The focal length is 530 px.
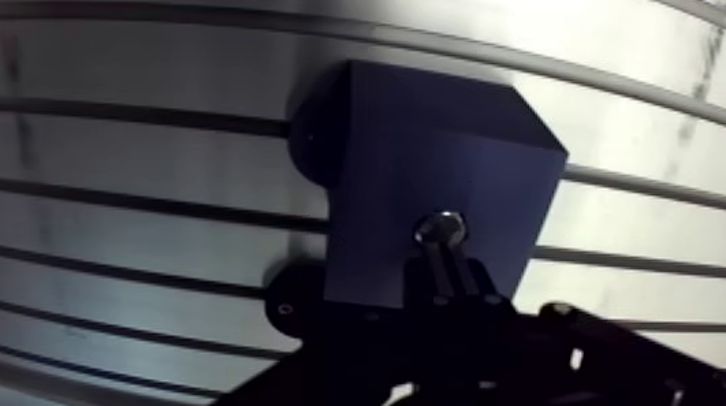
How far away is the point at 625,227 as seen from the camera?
0.268 metres

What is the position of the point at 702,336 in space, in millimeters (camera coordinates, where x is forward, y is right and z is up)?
(322, 253, -98)

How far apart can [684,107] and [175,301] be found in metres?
0.303

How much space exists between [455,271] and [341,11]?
12.0 centimetres

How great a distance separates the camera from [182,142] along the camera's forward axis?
0.783ft

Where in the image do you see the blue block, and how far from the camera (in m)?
(428, 156), 0.167 m

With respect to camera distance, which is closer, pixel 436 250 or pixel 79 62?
pixel 436 250

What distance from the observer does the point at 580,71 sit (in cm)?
22.8

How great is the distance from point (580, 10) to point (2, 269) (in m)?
0.360

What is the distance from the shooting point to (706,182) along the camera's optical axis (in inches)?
9.98

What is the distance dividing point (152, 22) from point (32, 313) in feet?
0.735

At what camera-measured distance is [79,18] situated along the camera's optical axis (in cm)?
20.4

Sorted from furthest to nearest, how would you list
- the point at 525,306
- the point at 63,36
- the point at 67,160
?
the point at 525,306 > the point at 67,160 > the point at 63,36

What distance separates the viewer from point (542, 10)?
208mm

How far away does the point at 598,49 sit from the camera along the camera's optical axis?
21.7cm

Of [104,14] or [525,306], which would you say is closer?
[104,14]

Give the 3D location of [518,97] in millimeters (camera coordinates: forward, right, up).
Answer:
(213, 66, 45)

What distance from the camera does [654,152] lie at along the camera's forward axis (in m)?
0.244

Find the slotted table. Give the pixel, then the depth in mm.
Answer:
[114, 86], 221 mm
